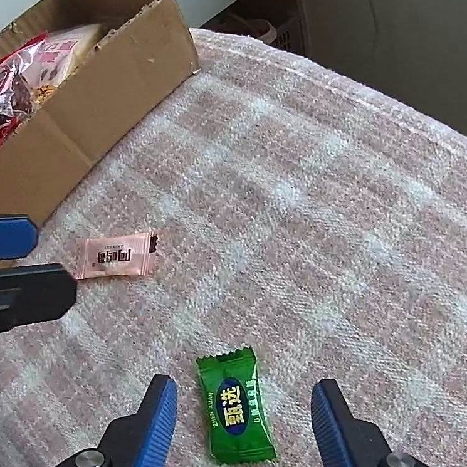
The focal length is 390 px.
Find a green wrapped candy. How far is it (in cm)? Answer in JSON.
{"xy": [236, 414], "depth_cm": 14.4}
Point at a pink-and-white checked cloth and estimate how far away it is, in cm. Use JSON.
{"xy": [426, 245], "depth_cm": 15.4}
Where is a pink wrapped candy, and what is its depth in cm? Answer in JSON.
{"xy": [120, 256], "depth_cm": 18.1}
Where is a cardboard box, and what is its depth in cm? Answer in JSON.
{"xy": [88, 113], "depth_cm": 18.1}
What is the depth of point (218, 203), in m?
0.18
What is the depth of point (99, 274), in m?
0.18
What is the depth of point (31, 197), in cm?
18.7
